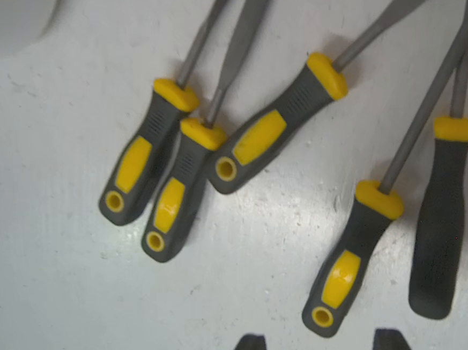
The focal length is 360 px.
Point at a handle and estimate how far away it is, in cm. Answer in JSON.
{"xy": [375, 207], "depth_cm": 11.6}
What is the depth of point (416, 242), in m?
0.12
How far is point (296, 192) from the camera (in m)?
0.13
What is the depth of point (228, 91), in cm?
13.2
